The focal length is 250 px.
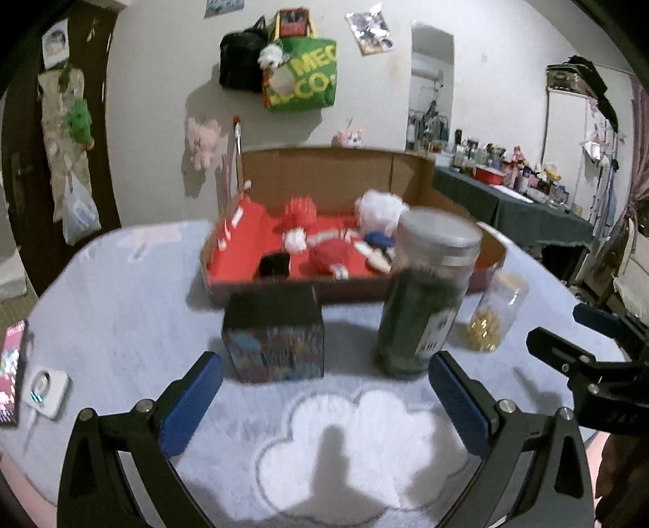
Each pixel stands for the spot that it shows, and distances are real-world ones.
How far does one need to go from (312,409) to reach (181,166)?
1.38m

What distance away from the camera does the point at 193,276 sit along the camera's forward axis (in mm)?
297

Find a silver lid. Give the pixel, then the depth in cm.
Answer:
[442,229], 13.4 cm

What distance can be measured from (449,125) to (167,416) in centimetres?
164.3

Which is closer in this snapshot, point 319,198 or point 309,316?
point 309,316

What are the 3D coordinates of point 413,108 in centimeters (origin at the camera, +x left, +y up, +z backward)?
(-149.7, 295.4, -329.4)

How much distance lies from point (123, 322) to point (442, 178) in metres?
1.29

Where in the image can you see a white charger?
(46, 392)

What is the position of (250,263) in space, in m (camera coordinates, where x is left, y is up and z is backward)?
(0.095, 0.023, -0.306)

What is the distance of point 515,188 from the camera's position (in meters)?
1.06

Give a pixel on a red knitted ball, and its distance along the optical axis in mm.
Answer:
[330, 256], 287 mm

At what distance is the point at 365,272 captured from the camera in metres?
0.31

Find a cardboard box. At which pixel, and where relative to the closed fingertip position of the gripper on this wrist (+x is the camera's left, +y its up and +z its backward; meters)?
(332, 170), offset (-0.014, 0.237, -0.292)

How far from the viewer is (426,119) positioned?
341.1cm

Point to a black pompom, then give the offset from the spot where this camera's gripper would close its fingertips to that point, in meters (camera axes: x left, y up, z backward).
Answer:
(276, 264), offset (0.055, 0.055, -0.146)

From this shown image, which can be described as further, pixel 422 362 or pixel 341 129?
pixel 341 129

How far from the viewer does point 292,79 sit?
0.79m

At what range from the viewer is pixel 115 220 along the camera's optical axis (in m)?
1.09

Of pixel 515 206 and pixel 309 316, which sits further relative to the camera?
pixel 515 206

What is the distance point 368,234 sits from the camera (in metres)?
0.38

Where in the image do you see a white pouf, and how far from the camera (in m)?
(381, 209), 0.379 m

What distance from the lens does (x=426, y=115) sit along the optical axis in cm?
336.9

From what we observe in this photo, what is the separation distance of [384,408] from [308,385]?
6.3 centimetres
